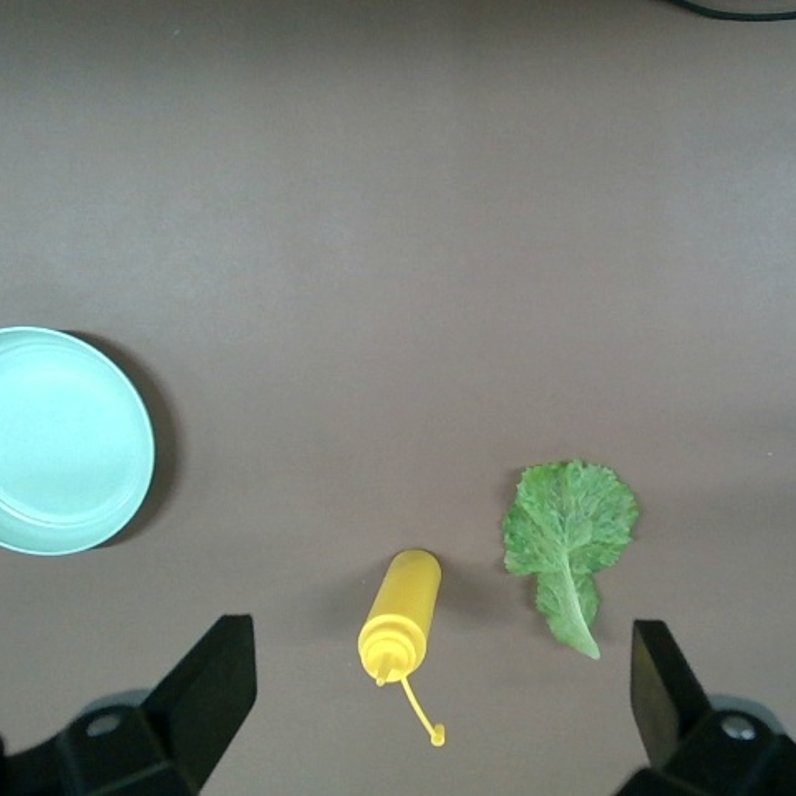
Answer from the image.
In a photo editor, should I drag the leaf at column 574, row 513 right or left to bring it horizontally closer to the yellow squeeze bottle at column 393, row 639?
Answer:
left
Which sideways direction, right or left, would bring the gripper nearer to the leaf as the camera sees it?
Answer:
right
